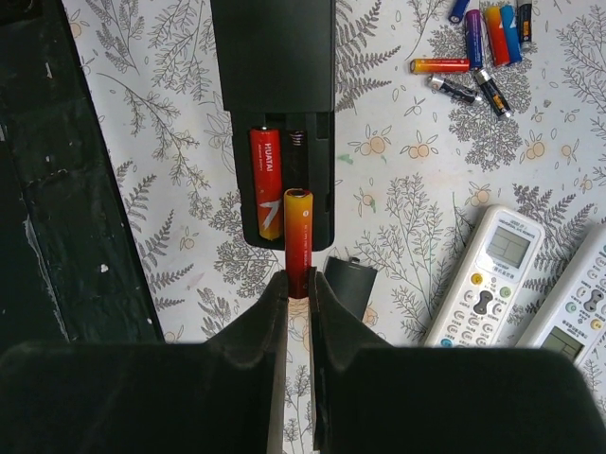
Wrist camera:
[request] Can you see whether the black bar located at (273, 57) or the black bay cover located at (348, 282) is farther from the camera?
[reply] the black bay cover
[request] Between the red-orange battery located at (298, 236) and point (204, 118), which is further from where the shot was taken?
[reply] point (204, 118)
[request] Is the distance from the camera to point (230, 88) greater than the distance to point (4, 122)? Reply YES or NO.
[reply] NO
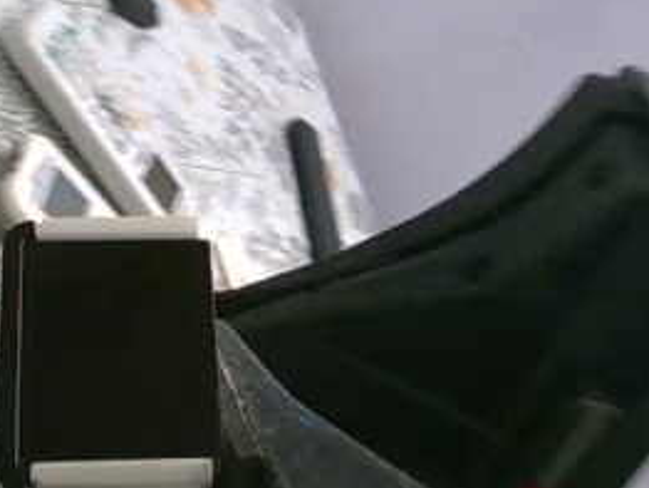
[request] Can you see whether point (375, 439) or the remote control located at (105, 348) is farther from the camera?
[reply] point (375, 439)
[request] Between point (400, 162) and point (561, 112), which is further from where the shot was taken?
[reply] point (400, 162)
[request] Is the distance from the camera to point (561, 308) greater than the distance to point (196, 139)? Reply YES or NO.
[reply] NO
